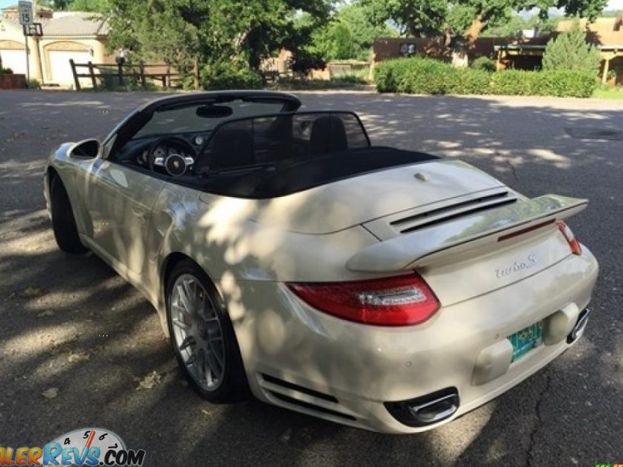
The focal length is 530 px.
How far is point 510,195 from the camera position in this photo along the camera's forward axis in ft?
9.25

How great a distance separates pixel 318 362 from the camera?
208 cm

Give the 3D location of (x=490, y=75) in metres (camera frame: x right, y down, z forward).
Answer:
(8.70, -7.67, 25.79)

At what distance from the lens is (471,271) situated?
2.18m

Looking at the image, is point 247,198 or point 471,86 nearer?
point 247,198

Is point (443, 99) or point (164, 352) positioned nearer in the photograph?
point (164, 352)

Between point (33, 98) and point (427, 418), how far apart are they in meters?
21.9

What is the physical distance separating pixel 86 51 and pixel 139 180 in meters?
43.1

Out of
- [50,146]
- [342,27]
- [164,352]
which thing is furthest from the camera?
[342,27]

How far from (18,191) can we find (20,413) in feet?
15.3

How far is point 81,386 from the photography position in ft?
9.35

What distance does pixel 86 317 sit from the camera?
11.7 ft

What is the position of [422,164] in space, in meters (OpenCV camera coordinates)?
(0.62, -0.39, 2.98)

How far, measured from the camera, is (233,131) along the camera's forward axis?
3.12 meters

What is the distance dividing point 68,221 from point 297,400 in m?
3.06

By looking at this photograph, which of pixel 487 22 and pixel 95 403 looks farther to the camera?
pixel 487 22

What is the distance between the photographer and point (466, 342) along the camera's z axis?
6.64 feet

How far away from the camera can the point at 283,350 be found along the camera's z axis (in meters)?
2.17

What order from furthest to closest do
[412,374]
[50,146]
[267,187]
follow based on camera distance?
[50,146], [267,187], [412,374]

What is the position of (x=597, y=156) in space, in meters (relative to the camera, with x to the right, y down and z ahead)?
(5.07, -1.37, 9.43)

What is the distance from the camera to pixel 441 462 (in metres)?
2.33

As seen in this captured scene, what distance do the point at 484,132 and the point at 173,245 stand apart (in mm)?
11020

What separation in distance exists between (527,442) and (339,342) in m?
1.12
